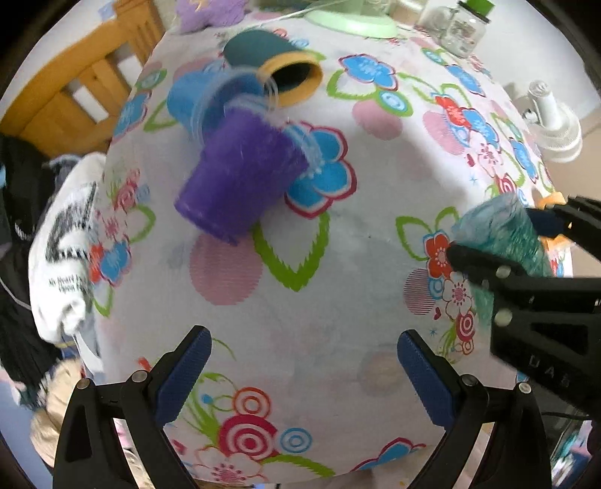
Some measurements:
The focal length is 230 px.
point-to-point distance the surface at (x=221, y=246)–the surface at (x=334, y=372) (m):
0.13
camera range to the surface at (x=334, y=400) (m):
0.15
shallower of the surface at (x=221, y=246) and the surface at (x=425, y=97):
surface at (x=221, y=246)
